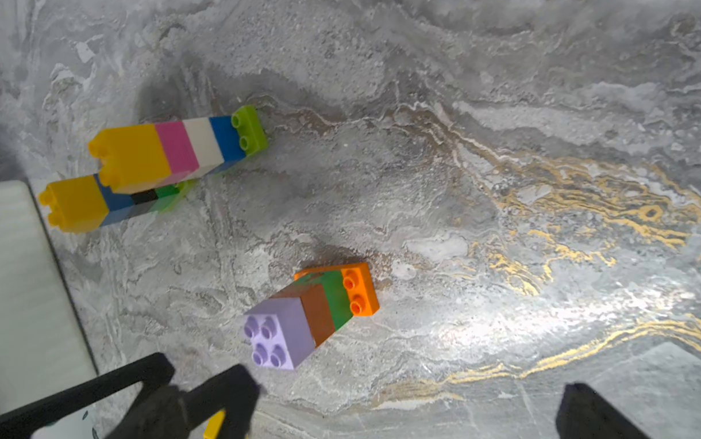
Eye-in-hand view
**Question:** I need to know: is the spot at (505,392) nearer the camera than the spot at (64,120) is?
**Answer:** Yes

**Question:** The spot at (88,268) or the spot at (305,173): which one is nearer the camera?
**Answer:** spot at (305,173)

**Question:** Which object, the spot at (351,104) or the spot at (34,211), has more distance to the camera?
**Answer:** spot at (34,211)

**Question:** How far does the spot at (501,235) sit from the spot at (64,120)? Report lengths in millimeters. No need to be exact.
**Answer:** 526

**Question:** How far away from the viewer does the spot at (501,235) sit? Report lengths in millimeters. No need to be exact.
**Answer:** 201

